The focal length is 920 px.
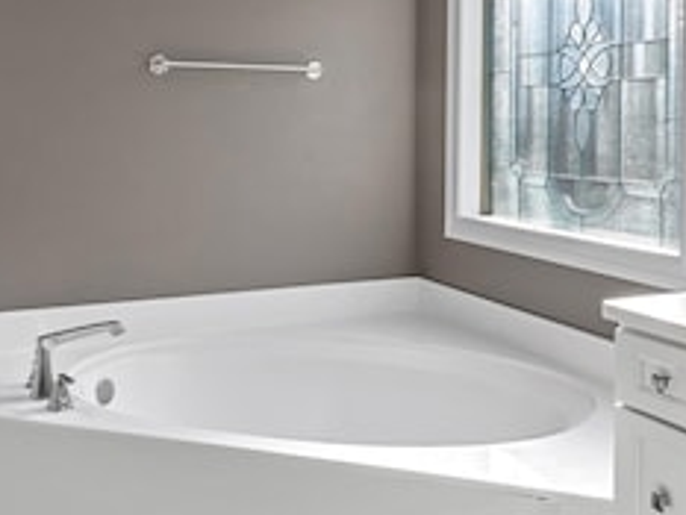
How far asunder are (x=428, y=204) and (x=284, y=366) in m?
0.85

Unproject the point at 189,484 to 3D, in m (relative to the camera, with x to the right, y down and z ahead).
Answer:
(-0.36, 0.53, 2.27)

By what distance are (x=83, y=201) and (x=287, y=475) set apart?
1.37 meters

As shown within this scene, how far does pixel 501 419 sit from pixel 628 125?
953 mm

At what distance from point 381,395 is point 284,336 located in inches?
15.4

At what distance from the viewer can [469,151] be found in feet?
10.9

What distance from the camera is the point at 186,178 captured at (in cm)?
323

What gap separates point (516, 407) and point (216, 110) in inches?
56.9

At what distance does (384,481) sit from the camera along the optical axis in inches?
81.2

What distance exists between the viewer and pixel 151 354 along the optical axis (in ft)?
10.1

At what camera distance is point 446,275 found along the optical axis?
3443 mm

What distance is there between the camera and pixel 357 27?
341 cm

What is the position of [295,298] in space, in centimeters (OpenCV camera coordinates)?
(-17, 14, 341)

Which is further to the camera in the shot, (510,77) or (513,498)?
(510,77)

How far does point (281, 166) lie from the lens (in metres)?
3.36

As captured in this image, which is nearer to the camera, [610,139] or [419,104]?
[610,139]

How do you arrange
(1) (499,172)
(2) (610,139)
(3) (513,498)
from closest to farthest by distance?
(3) (513,498) < (2) (610,139) < (1) (499,172)

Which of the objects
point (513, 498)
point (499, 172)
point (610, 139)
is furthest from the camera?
point (499, 172)

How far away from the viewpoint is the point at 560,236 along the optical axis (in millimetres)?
2783

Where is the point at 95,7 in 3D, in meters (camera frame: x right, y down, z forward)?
(-0.82, -0.84, 3.02)

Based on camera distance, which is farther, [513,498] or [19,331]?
[19,331]

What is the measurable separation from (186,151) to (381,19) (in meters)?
0.91

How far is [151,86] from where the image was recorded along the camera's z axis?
3131 mm
